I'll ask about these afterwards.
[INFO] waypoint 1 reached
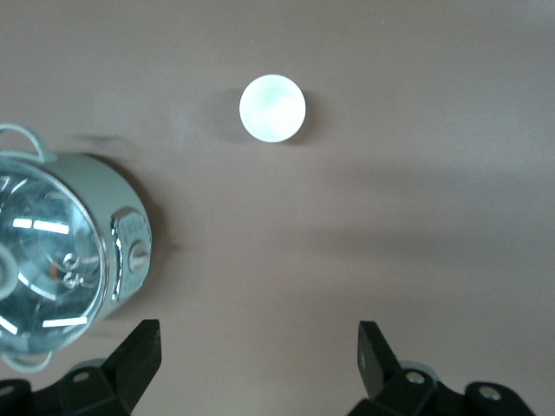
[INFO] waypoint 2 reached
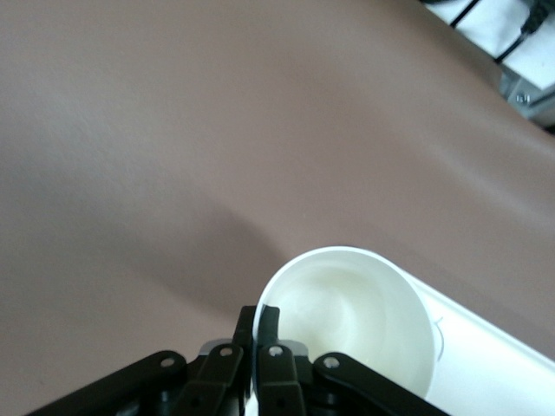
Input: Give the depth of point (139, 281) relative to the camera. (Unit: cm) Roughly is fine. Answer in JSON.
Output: {"value_cm": 25}
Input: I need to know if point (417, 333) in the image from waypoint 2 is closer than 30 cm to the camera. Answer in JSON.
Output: {"value": true}
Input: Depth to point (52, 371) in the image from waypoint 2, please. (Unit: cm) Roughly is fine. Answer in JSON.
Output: {"value_cm": 24}
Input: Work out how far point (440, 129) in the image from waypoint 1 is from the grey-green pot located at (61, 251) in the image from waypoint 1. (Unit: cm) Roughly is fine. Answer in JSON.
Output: {"value_cm": 56}
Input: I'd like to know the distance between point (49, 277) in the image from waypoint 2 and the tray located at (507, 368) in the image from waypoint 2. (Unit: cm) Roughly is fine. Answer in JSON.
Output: {"value_cm": 37}
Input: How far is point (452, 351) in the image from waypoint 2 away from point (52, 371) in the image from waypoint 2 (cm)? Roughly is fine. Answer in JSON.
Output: {"value_cm": 30}
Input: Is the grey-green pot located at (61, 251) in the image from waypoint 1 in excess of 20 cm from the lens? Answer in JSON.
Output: {"value": true}
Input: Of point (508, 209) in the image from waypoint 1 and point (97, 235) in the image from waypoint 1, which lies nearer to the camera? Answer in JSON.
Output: {"value": "point (97, 235) in the image from waypoint 1"}
